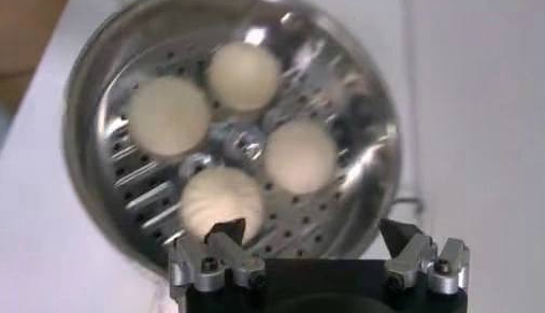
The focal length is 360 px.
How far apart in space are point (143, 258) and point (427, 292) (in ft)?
0.631

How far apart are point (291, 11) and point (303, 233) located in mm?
235

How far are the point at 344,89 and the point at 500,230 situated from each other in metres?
0.270

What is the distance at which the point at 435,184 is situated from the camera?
566 mm

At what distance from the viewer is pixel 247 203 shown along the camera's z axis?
310 millimetres

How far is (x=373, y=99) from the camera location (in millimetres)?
361

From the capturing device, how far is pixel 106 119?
13.38 inches

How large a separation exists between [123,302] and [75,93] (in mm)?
272

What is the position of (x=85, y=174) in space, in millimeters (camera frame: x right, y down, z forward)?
(-138, 13, 274)

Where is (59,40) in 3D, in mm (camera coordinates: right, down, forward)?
(-304, -167, 524)

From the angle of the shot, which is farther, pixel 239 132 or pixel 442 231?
pixel 442 231

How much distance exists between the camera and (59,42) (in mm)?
523

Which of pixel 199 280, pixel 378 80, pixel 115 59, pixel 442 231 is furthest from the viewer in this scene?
pixel 442 231

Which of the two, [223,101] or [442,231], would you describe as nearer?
[223,101]

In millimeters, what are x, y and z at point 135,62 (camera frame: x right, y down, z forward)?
(-136, -94, 364)

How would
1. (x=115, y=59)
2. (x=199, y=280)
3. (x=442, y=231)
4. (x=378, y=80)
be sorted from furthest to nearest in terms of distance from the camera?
(x=442, y=231), (x=378, y=80), (x=115, y=59), (x=199, y=280)

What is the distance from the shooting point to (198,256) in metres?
0.162

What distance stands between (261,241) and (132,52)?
0.223 meters

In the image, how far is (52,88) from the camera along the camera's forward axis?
499mm

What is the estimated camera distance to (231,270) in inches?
6.19

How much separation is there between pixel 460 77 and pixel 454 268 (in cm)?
50.5

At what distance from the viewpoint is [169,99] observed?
333mm
